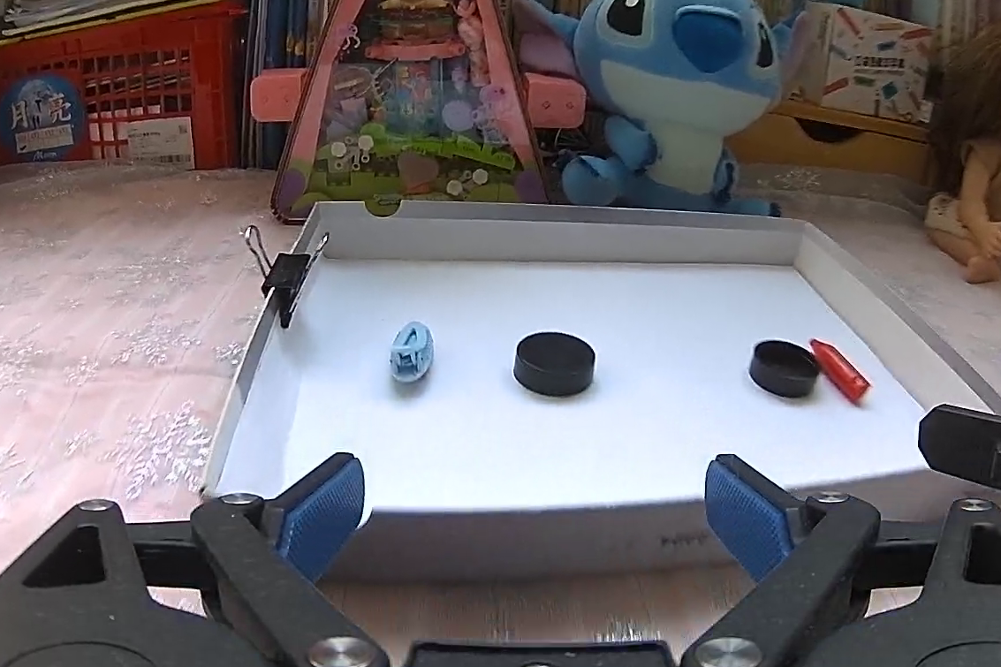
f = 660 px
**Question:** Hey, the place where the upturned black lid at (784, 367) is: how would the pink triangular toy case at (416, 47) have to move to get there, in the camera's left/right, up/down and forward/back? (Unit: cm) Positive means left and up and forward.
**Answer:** (-19.0, -19.1, -10.4)

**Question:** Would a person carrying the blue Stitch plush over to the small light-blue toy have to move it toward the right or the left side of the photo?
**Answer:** left

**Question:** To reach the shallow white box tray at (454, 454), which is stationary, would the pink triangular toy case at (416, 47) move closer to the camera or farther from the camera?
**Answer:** closer

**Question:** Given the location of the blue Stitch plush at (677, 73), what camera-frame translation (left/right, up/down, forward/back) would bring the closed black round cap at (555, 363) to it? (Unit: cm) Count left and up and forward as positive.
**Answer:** (-8.1, 17.1, 12.8)

